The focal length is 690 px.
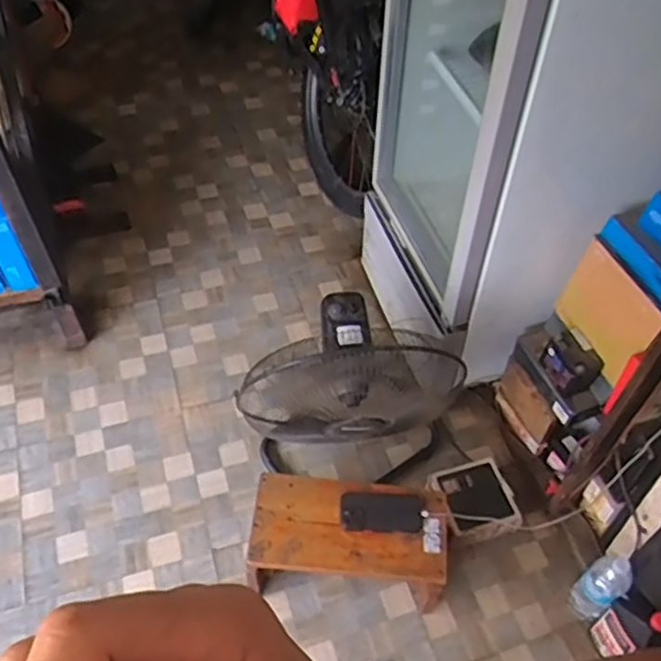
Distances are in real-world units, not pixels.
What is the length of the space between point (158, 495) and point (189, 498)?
0.075 metres

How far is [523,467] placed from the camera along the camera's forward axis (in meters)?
1.746

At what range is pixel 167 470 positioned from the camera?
67.05 inches

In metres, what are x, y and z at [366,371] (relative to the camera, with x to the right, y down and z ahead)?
(0.072, 0.081, 1.349)

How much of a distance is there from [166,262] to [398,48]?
0.977 metres

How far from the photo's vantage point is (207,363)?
192.5cm

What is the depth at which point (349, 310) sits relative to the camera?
4.899 ft

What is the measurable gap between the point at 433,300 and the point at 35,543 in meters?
1.077

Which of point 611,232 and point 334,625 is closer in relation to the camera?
point 611,232

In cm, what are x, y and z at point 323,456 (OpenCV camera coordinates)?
(-1.9, 31.9, 173.2)

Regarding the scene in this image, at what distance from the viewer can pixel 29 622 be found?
1464 mm

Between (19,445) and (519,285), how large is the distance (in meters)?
1.286

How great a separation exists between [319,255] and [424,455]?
73.9 cm

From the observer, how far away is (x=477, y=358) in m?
1.813

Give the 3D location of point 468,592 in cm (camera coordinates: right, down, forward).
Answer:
(31.3, 59.1, 152.9)

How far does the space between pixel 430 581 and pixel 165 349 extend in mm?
978

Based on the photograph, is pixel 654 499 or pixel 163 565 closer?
pixel 654 499

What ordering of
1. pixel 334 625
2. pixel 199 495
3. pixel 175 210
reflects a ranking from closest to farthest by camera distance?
pixel 334 625, pixel 199 495, pixel 175 210

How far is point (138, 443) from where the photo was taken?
1748mm

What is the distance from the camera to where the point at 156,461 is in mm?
1715

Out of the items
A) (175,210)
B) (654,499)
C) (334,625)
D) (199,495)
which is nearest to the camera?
(654,499)

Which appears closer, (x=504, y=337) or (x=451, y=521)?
(x=451, y=521)

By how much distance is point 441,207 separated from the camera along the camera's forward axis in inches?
69.61
